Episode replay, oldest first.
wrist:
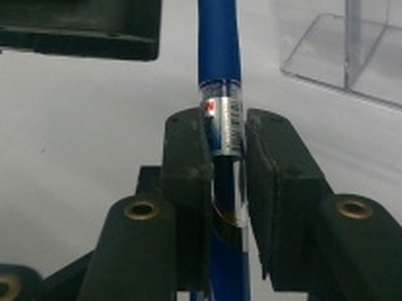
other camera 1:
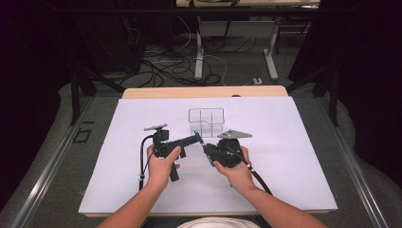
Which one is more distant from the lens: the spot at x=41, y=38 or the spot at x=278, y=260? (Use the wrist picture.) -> spot at x=41, y=38
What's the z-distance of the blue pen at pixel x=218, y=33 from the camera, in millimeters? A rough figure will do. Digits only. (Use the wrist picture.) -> 93
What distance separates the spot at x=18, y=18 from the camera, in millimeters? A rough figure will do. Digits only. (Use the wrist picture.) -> 89
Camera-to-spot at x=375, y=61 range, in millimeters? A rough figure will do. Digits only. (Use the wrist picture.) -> 200
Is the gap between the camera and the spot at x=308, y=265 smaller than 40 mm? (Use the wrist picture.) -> no
